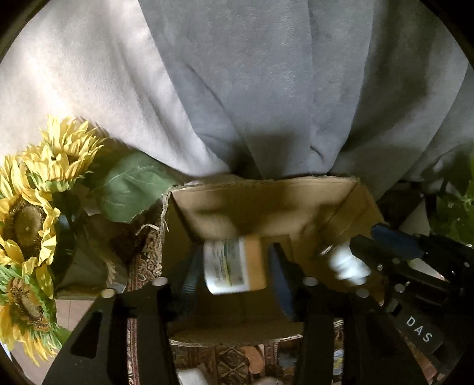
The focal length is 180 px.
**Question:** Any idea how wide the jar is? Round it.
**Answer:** 0.03 meters

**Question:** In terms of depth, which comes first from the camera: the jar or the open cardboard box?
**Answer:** The jar

